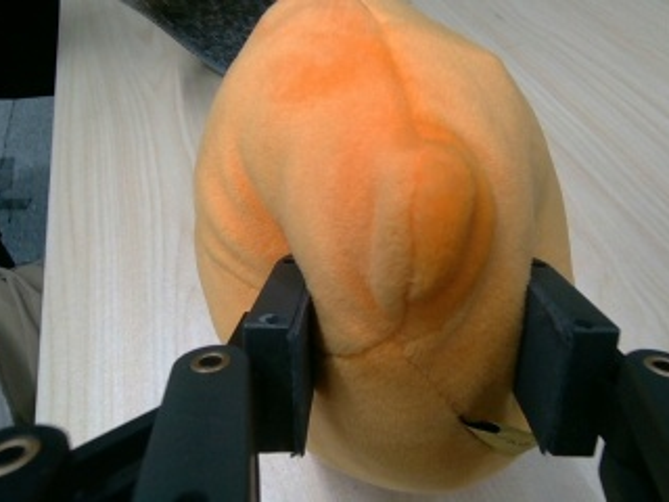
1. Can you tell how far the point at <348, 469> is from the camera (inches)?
3.6 in
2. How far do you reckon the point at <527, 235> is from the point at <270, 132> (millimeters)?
49 mm
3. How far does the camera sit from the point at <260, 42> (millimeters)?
92 mm
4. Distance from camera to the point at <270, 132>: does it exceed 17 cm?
no
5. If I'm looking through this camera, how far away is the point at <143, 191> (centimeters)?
26.4 cm
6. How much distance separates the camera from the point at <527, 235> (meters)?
0.079 m
